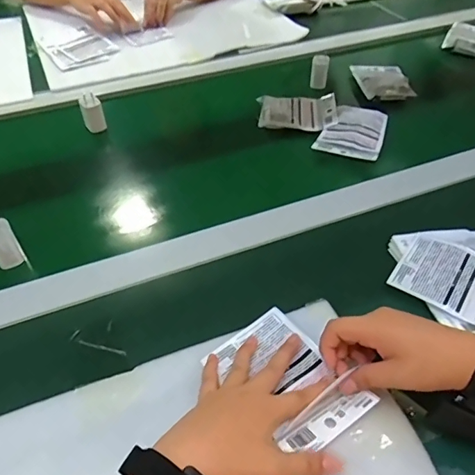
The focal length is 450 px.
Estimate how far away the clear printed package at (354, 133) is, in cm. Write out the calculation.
Edges: (321, 132), (382, 145)
True size ~ 10.1 cm
Size in the image = sqrt((382 - 321)**2 + (145 - 132)**2) = 62 px
Distance from the camera = focal length * true size / size in the image = 450 * 10.1 / 62 = 73.3 cm
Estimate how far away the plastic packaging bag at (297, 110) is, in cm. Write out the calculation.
Edges: (259, 115), (336, 112)
True size ~ 13.1 cm
Size in the image = sqrt((336 - 259)**2 + (115 - 112)**2) = 77 px
Distance from the camera = focal length * true size / size in the image = 450 * 13.1 / 77 = 76.6 cm
